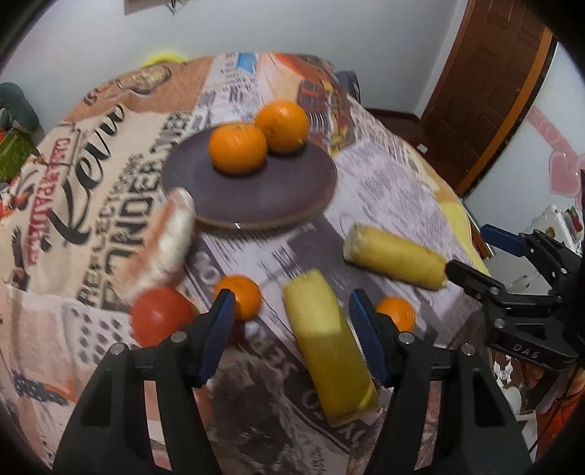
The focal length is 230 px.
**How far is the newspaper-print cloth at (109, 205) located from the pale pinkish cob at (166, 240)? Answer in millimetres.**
around 123 mm

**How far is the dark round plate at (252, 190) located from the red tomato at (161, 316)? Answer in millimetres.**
around 155 mm

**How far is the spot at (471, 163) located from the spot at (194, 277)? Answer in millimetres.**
around 2062 mm

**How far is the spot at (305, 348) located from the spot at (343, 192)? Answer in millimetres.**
around 172 mm

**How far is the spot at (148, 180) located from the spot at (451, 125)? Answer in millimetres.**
around 2145 mm

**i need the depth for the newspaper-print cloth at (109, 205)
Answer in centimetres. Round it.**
around 19 cm

